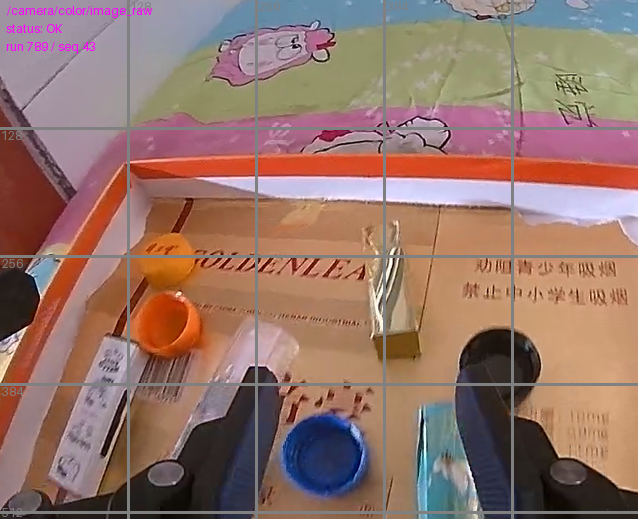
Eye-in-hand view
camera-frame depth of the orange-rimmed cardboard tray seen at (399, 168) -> 22.7 centimetres
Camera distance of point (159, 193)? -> 29.4 centimetres
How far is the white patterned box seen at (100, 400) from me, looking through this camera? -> 20.3 centimetres
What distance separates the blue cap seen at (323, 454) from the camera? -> 17.0 centimetres
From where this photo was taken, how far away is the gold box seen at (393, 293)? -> 19.1 centimetres
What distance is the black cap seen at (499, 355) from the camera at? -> 16.9 centimetres
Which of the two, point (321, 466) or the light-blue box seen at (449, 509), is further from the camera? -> point (321, 466)
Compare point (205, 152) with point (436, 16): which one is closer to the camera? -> point (205, 152)
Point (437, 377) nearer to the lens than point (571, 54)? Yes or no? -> yes
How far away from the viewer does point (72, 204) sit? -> 33.4 centimetres
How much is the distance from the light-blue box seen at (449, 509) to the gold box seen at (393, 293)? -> 8.5 centimetres
